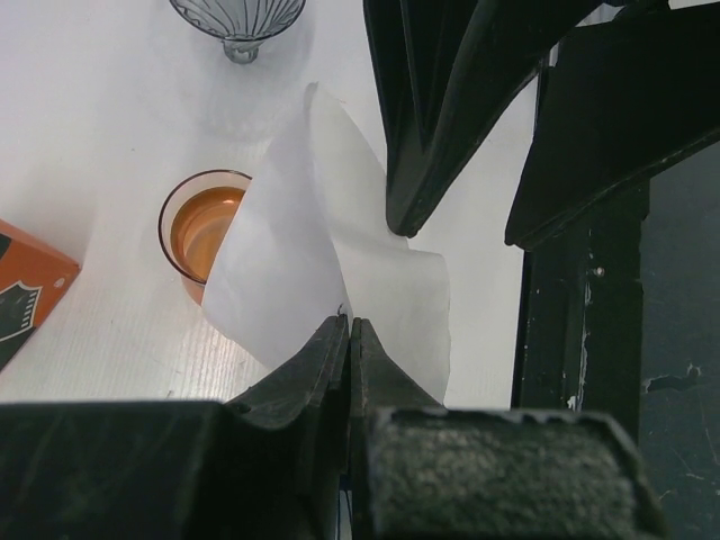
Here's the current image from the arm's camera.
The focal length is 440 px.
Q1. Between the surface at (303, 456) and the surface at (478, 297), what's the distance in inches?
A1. 15.4 inches

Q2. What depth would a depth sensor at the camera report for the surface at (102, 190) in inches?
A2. 14.5 inches

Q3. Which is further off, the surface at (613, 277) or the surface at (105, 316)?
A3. The surface at (613, 277)

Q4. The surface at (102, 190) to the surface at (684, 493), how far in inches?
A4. 24.2 inches

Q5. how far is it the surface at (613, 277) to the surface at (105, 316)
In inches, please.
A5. 19.0 inches

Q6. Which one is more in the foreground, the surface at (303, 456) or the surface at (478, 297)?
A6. The surface at (303, 456)

